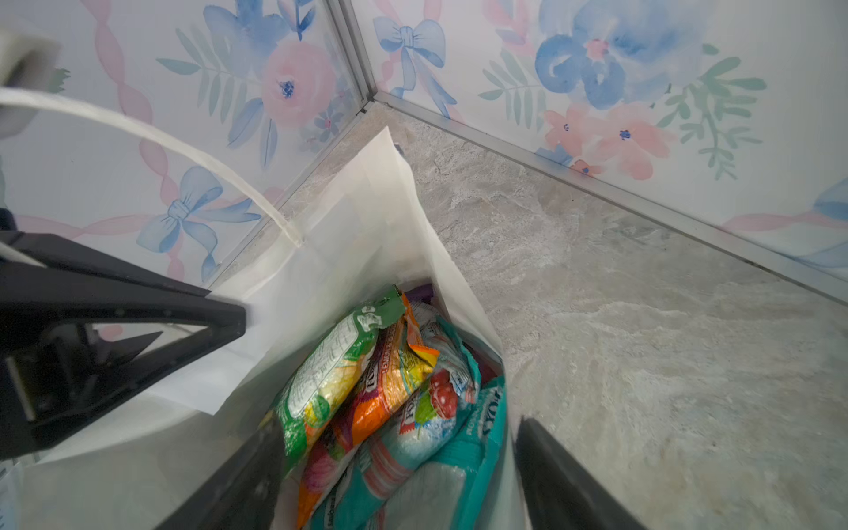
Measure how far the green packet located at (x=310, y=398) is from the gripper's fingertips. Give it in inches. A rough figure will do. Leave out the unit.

4

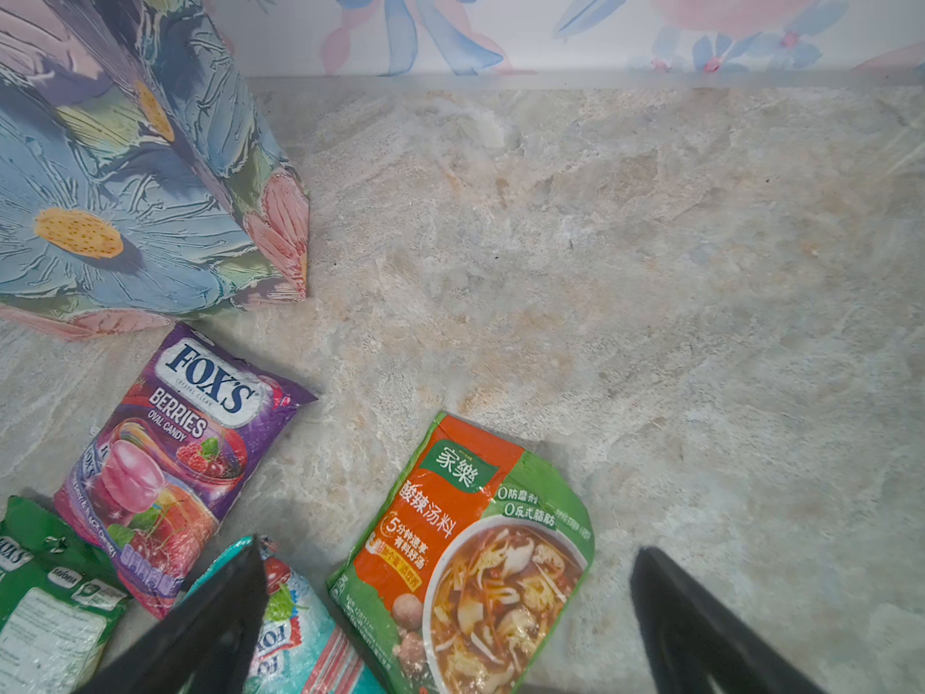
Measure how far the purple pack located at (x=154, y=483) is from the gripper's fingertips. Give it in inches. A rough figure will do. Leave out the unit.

10

